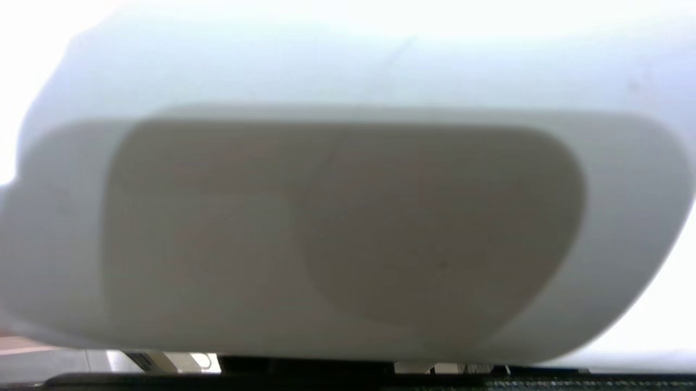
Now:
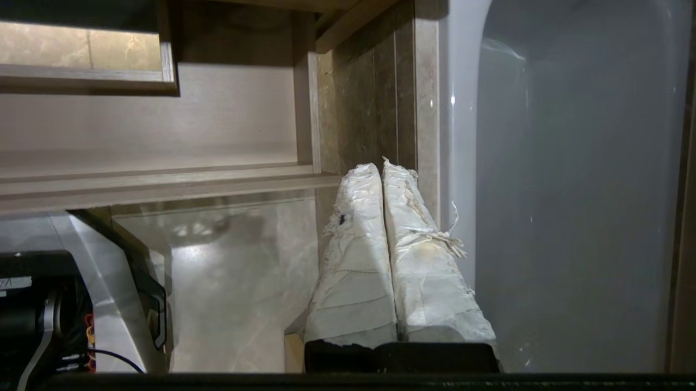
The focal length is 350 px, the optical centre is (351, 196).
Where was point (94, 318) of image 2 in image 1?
out of view
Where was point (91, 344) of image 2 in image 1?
out of view
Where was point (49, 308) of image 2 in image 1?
out of view
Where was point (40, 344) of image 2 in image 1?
out of view
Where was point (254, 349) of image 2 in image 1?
out of view
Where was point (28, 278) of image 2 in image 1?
out of view
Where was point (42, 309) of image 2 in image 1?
out of view
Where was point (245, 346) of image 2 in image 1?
out of view
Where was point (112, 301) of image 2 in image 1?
out of view
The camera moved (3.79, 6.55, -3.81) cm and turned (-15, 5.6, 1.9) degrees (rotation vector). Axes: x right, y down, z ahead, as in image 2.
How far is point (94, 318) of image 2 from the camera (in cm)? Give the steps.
Same point in image 1: out of view, so can't triangulate
Estimated depth: about 67.5 cm
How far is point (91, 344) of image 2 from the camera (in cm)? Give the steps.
Same point in image 1: out of view, so can't triangulate
Estimated depth: about 68.6 cm
